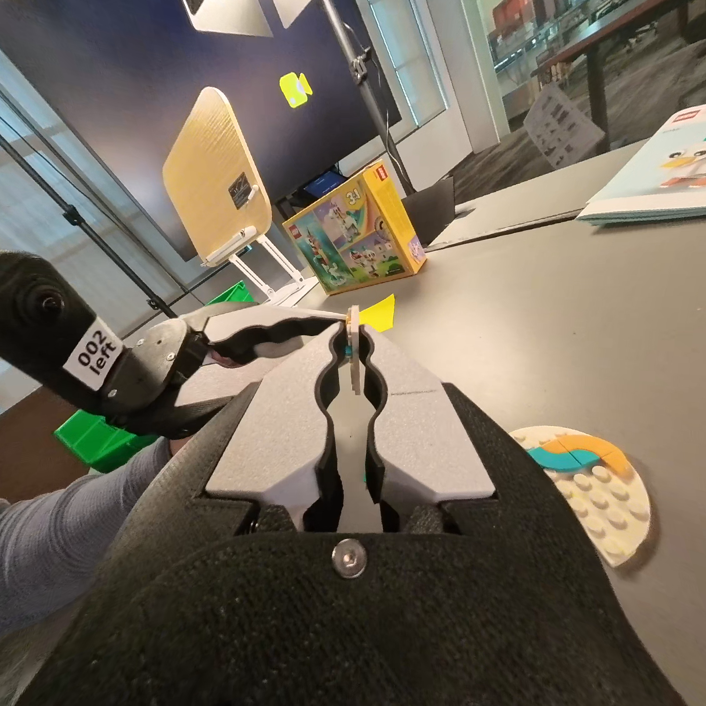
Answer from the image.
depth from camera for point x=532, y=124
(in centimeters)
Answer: 187.0 cm.
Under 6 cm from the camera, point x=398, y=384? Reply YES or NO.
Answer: NO.
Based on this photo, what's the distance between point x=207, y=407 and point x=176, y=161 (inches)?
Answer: Around 28.1 in, point to point.
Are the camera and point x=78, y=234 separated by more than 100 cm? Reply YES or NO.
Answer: YES.
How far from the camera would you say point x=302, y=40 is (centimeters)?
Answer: The depth is 156.8 cm.
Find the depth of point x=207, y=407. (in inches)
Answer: That's 6.2 in.
